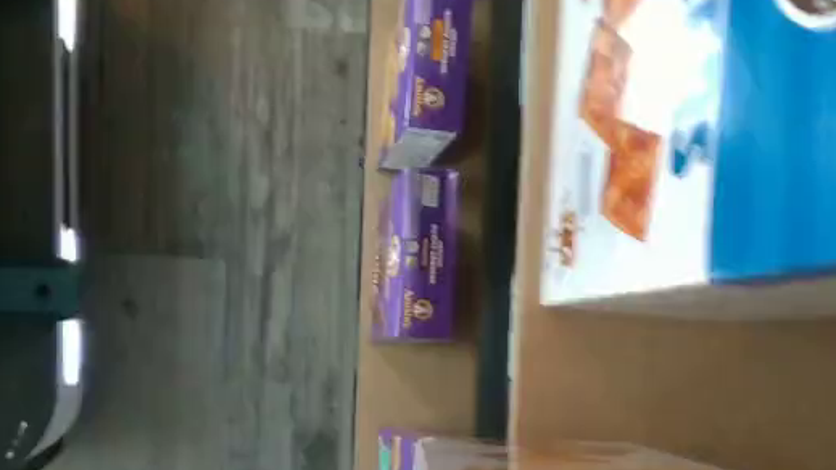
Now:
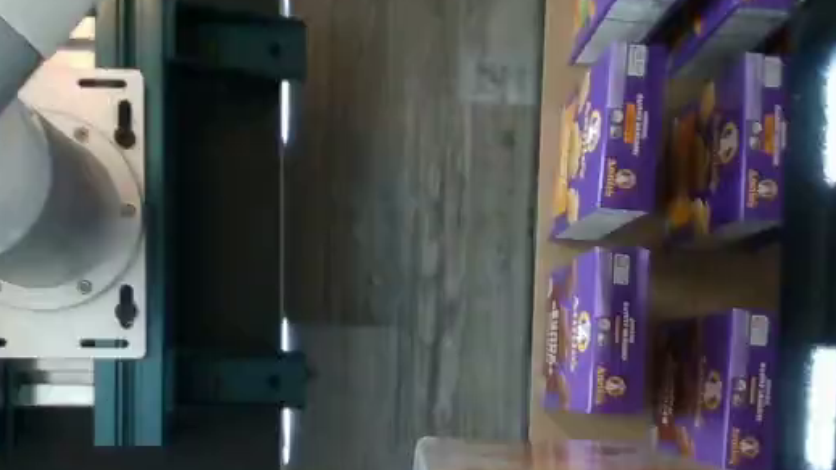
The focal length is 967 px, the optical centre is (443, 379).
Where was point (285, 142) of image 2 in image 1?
[69, 43]
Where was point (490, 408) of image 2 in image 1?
[323, 344]
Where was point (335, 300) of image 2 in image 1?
[158, 230]
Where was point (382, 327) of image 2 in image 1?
[209, 259]
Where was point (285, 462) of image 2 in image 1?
[68, 383]
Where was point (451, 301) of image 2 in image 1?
[282, 235]
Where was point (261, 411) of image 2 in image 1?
[34, 324]
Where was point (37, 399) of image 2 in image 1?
out of view
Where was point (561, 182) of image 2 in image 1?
[385, 109]
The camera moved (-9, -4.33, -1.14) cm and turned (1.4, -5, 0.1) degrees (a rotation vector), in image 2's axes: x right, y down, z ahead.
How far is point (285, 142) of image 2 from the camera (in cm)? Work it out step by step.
Same point in image 1: (69, 43)
Lens distortion: small
Without the rotation = (69, 43) rotated by (-1.4, 5, -0.1) degrees = (165, 79)
Disparity in x = 165 - 285 = -120 px
Pixels from centre = 165 - 443 = -278 px
Depth = (focal length * move right - pixels from centre * move ahead) / disparity = (967 * (-9) - (-278) * (-1.14)) / (-120) = (-8703 - 316.92) / (-120) = -9019.92 / (-120) = 75.2 cm
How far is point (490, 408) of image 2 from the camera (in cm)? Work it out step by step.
Same point in image 1: (323, 344)
Lens distortion: small
Without the rotation = (323, 344) rotated by (-1.4, 5, -0.1) degrees = (408, 368)
Disparity in x = 408 - 490 = -82 px
Pixels from centre = 408 - 443 = -35 px
Depth = (focal length * move right - pixels from centre * move ahead) / disparity = (967 * (-9) - (-35) * (-1.14)) / (-82) = (-8703 - 39.9) / (-82) = -8742.9 / (-82) = 106.6 cm
